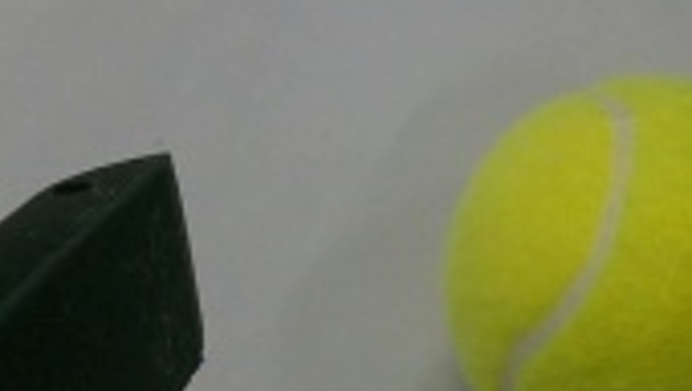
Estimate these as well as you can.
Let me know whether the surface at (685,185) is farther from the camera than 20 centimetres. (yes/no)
No.
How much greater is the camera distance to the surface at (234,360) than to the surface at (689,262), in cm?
6.8 centimetres.
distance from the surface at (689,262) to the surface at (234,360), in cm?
9.7 centimetres.
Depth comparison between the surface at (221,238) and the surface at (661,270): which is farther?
The surface at (221,238).
